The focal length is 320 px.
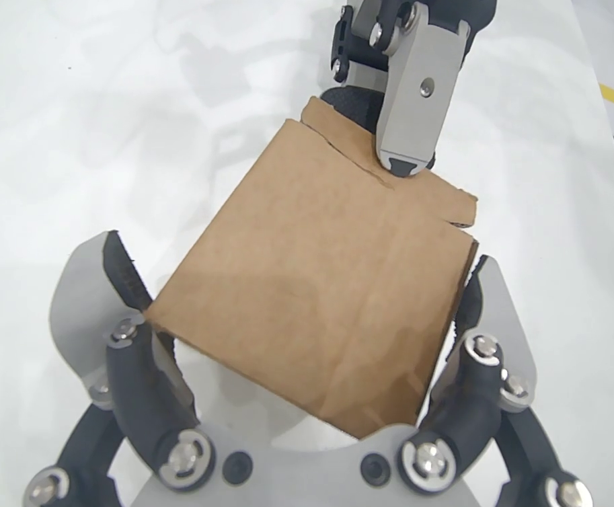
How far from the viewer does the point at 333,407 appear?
8.6cm

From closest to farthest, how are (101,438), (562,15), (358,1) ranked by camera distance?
1. (101,438)
2. (358,1)
3. (562,15)

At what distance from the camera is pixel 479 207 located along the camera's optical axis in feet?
0.758

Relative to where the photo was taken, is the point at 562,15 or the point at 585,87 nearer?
the point at 585,87

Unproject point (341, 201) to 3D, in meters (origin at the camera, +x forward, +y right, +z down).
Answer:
(0.107, 0.012, -0.017)

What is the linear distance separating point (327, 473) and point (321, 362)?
0.107 ft

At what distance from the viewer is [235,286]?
0.089m

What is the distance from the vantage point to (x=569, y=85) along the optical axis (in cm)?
32.1

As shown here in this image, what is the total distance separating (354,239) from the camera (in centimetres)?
10.3

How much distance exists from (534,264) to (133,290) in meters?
0.254

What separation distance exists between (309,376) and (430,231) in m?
0.065

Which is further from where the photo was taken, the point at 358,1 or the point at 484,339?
the point at 358,1

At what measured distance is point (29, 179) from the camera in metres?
0.160

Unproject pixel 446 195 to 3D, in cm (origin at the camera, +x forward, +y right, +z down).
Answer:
(12.2, 5.4, -2.2)

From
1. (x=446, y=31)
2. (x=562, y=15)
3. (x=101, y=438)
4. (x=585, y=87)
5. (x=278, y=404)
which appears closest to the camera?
(x=101, y=438)

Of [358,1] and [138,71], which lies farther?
[138,71]

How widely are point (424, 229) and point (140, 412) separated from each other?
9.7 cm

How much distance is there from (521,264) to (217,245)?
0.222 m

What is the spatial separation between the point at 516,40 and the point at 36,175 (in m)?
0.440

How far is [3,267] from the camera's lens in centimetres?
14.5

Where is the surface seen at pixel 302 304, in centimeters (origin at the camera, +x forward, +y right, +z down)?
(9.1, -0.1, 1.4)

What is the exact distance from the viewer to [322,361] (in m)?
0.088

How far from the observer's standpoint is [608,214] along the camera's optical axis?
0.269 m
